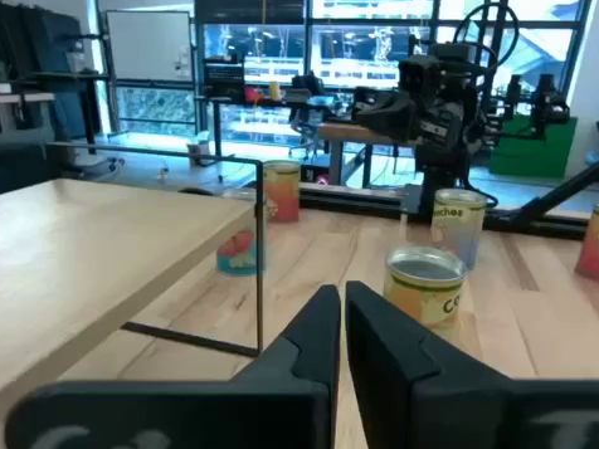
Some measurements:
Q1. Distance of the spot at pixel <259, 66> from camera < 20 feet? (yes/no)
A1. yes

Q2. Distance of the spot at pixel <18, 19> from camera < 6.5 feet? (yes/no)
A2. no

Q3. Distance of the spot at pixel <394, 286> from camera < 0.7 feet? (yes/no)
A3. no

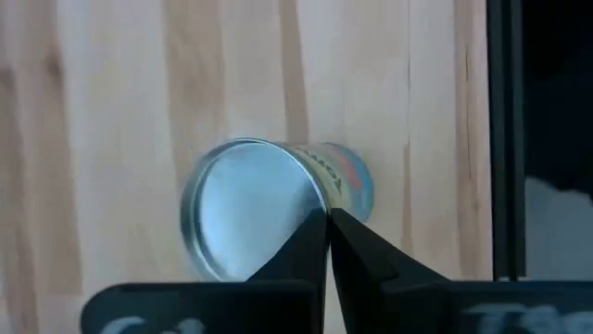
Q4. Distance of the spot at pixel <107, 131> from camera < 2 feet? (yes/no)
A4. yes

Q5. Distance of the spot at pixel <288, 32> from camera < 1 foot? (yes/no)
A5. yes

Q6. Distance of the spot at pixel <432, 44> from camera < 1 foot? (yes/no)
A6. yes

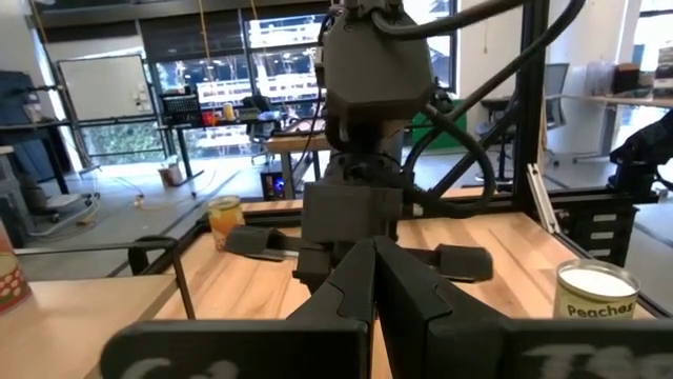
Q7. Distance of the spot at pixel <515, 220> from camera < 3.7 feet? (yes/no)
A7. yes

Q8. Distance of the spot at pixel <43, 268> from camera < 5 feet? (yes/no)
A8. no

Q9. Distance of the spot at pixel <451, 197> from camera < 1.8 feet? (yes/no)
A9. no

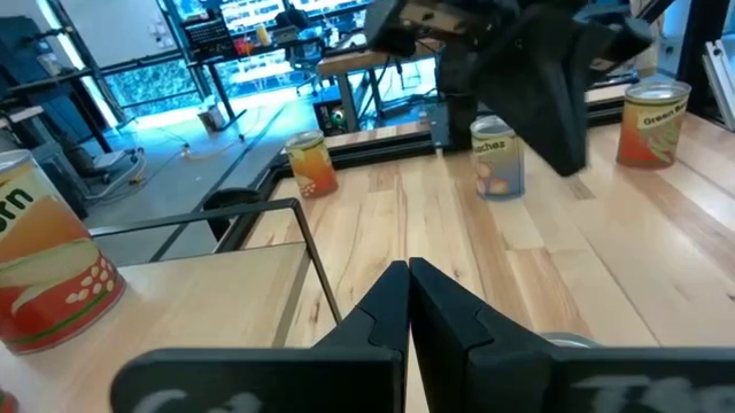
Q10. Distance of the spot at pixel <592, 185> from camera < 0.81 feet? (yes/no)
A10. no

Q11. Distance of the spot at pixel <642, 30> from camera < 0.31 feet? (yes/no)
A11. no

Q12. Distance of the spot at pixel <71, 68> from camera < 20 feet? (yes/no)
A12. yes

